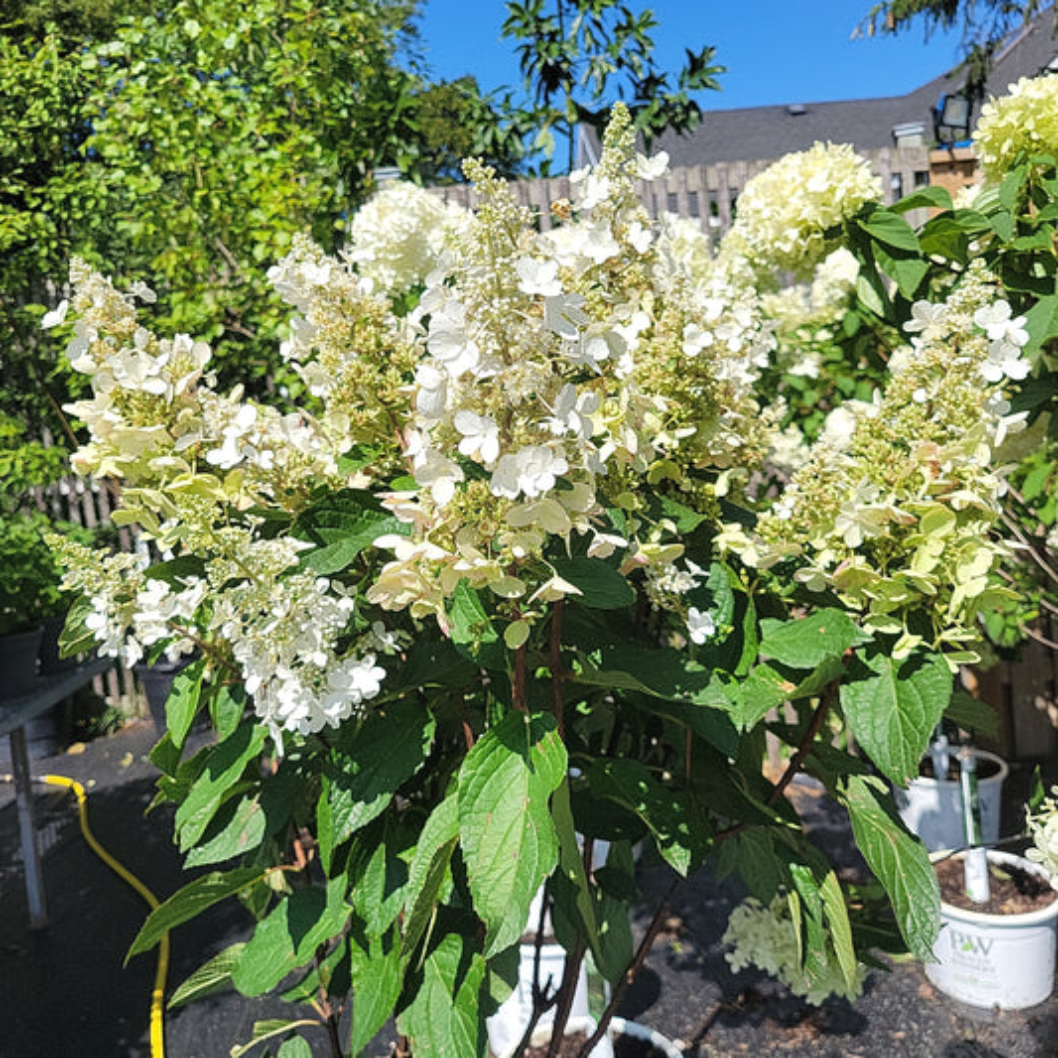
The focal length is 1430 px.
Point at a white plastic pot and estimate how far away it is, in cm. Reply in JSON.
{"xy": [606, 1041], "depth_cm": 197.7}
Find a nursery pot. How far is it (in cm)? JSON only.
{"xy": [947, 804], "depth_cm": 295.5}
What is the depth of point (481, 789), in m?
1.491
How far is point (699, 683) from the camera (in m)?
1.516
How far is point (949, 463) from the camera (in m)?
1.536
